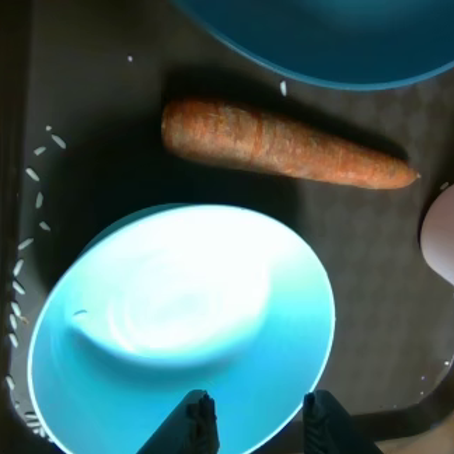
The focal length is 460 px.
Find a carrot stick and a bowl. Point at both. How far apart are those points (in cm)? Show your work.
Carrot stick: pixel (220, 133), depth ≈ 16.9 cm
Bowl: pixel (189, 307), depth ≈ 21.6 cm
Gap in the image plane ≈ 7.2 cm
Depth gap = 21.6 - 16.9 = 4.7 cm
Straight-line distance = sqrt(gap in the image plane^2 + depth gap^2) = sqrt(7.2^2 + 4.7^2) = 8.6 cm
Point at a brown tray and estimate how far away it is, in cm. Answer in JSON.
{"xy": [84, 60], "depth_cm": 16.7}
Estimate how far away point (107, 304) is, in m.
0.199
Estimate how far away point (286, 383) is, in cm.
20.8
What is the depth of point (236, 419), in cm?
21.0
